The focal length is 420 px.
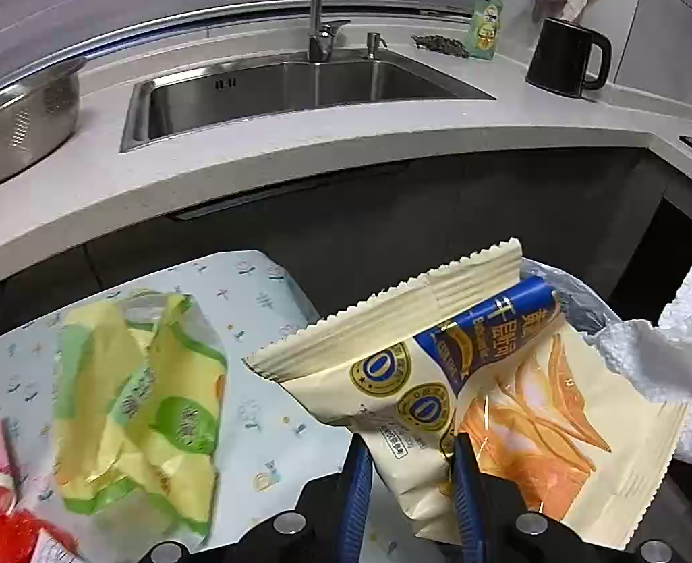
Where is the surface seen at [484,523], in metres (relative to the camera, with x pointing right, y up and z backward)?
(0.026, -0.047, -0.068)

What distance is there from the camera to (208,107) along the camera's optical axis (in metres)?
0.79

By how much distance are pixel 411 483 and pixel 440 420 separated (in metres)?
0.02

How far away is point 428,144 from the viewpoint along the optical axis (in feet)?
1.63

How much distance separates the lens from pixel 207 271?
1.241 feet

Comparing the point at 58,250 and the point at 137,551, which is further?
the point at 58,250

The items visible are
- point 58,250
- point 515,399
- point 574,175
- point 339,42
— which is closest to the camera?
point 515,399

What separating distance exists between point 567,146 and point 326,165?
1.380 feet

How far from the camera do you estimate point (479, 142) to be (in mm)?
525

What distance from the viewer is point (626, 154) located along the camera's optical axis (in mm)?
707

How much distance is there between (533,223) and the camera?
2.375ft

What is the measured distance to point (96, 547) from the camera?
156mm

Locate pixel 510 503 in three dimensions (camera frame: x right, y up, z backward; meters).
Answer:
(0.034, -0.046, -0.073)

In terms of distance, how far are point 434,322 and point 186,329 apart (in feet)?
0.70

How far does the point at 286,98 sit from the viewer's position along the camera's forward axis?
2.795 feet

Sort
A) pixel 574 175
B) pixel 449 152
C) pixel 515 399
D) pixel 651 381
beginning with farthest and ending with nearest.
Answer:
pixel 574 175
pixel 449 152
pixel 651 381
pixel 515 399

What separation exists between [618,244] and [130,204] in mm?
992

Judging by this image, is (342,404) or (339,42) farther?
(339,42)

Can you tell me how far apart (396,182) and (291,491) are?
411 mm

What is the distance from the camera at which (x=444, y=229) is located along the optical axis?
2.079 ft

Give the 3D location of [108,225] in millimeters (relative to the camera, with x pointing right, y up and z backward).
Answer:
(-249, 65, -382)

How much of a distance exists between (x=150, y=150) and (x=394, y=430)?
1.515ft

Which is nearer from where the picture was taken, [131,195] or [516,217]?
[131,195]
